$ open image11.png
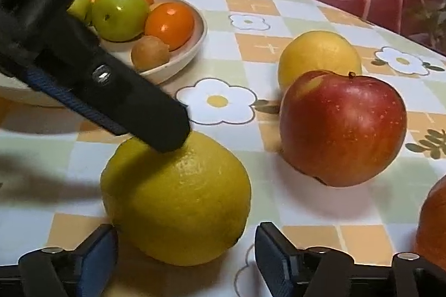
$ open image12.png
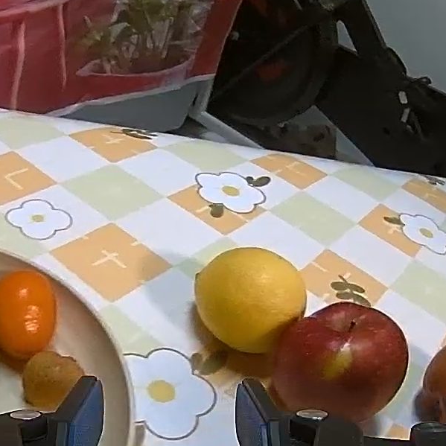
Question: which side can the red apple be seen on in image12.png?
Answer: right

